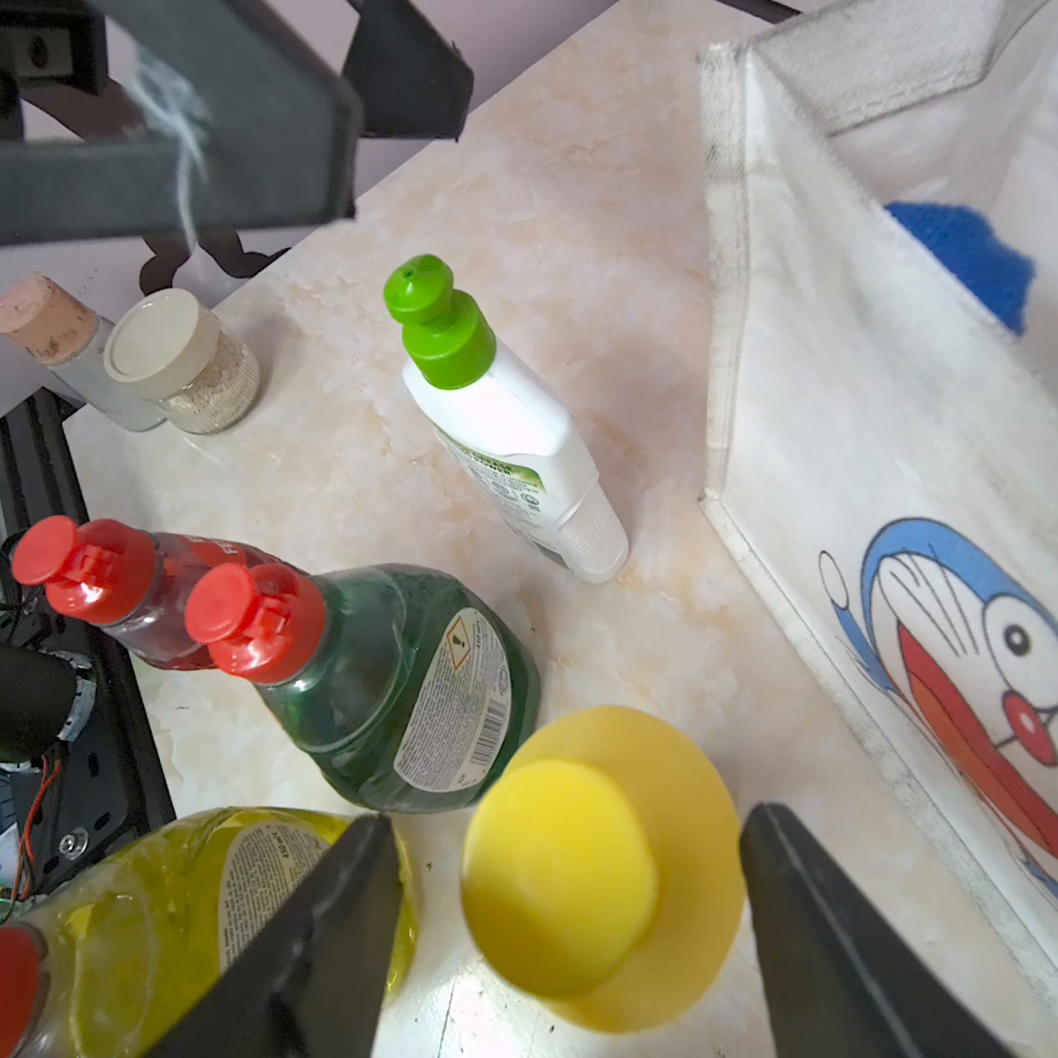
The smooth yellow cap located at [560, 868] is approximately 27 mm in width.
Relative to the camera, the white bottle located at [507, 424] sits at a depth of 228 mm.
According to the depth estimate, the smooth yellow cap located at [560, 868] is 81 mm from the camera.
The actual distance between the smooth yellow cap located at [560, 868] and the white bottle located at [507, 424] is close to 167 mm.
